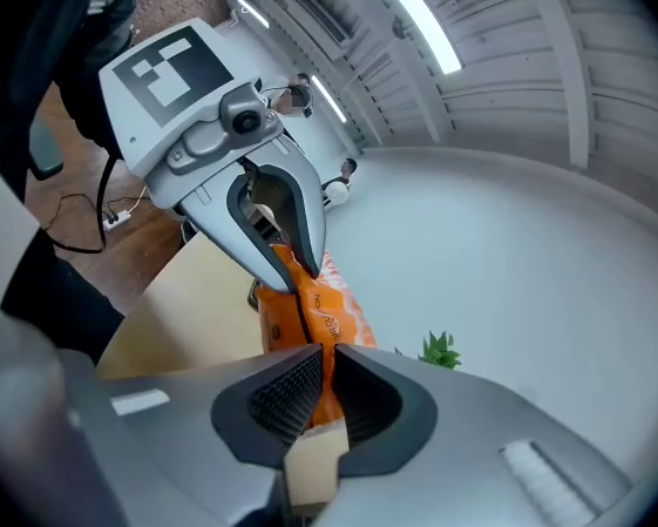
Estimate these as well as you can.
<question>Guess how far the spot at pixel (381, 149) is from the lens.
a: 229.6 inches
b: 110.7 inches</question>
<answer>b</answer>
<question>Is it more than 100 inches from the camera to the spot at pixel (425, 171)?
a: Yes
b: No</question>
<answer>b</answer>
<question>Of the two, the spot at pixel (386, 162) and the spot at pixel (250, 250), which is closest to the camera?
a: the spot at pixel (250, 250)
b: the spot at pixel (386, 162)</question>
<answer>a</answer>
